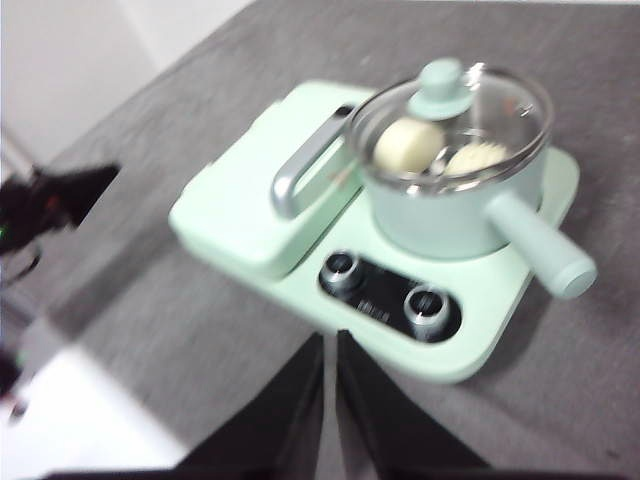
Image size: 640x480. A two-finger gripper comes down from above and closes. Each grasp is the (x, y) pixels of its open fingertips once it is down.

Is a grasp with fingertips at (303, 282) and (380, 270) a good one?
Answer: No

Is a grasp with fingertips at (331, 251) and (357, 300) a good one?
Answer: Yes

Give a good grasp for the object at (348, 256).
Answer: [[320, 249], [367, 306]]

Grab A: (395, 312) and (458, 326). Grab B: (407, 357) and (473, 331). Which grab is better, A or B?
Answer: A

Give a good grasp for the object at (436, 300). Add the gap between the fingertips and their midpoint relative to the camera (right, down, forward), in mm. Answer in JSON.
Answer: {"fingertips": [[393, 317], [464, 307]], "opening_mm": 55, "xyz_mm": [79, 58, 354]}

